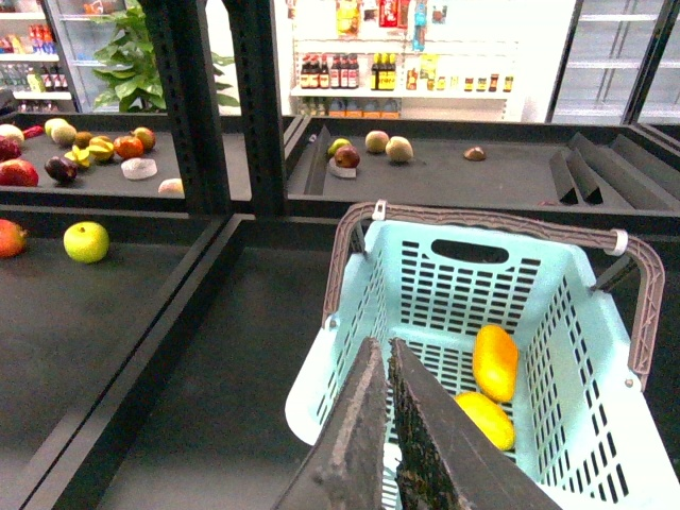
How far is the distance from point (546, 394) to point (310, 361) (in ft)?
1.007

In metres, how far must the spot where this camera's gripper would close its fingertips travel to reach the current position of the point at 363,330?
0.438

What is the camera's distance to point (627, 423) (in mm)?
344

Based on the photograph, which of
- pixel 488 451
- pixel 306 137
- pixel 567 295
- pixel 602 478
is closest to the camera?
pixel 488 451

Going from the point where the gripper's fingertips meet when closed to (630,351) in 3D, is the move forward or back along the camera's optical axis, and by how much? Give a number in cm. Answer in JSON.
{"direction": "forward", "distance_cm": 26.2}

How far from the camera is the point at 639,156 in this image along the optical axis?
1304 millimetres

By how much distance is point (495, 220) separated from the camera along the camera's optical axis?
15.57 inches

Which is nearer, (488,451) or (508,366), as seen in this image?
(488,451)

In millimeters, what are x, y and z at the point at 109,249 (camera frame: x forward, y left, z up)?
(932, 508, 26)

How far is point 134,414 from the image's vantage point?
1.742ft

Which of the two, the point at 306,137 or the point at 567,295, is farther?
the point at 306,137

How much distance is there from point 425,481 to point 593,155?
1.569m

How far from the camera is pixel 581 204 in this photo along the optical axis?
44.37 inches

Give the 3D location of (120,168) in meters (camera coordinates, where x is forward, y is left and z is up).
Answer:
(1.361, 0.707, 0.298)

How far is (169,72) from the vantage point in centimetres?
76.2

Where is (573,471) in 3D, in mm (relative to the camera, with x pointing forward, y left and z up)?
(402, -224, -201)

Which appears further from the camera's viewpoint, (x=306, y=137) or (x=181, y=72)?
(x=306, y=137)

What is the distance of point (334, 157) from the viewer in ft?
4.384

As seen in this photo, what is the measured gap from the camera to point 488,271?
61.0 cm

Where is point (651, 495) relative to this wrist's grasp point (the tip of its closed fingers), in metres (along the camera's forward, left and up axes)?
(0.196, -0.210, -0.148)

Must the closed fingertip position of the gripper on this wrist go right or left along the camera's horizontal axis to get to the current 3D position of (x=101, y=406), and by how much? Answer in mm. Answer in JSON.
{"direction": "left", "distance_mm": 296}

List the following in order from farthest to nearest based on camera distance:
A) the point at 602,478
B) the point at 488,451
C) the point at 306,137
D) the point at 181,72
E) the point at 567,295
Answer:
1. the point at 306,137
2. the point at 181,72
3. the point at 567,295
4. the point at 602,478
5. the point at 488,451

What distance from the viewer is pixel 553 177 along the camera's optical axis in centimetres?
128.1

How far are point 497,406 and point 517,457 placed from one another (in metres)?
0.060

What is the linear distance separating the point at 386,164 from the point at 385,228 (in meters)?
0.840

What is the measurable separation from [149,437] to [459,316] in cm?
46.7

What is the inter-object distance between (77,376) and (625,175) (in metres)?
1.363
